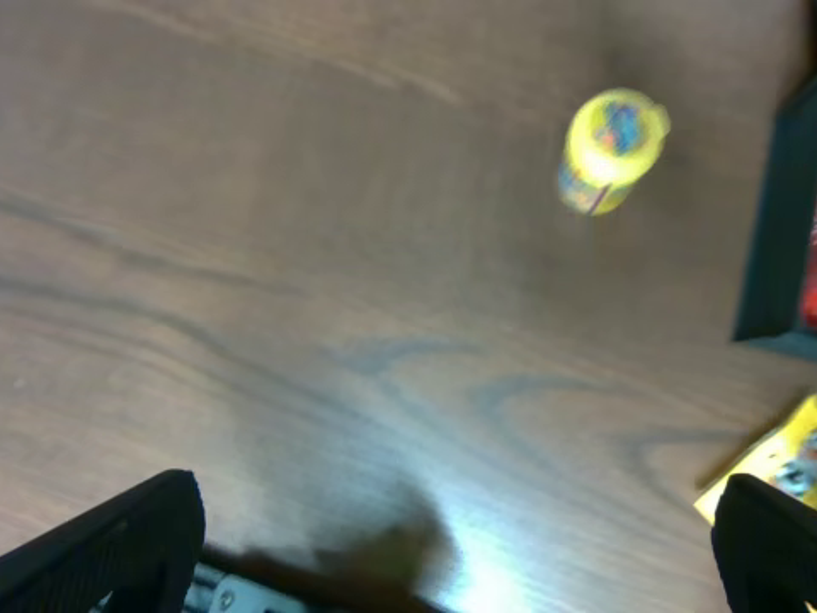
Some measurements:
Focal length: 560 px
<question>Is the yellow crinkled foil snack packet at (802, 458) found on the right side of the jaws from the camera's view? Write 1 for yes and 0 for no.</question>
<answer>1</answer>
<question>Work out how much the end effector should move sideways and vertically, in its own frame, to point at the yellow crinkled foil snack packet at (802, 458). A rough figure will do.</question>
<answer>24 cm right; 18 cm down.</answer>
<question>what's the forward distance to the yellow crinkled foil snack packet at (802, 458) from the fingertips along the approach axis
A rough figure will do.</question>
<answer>22 cm.</answer>
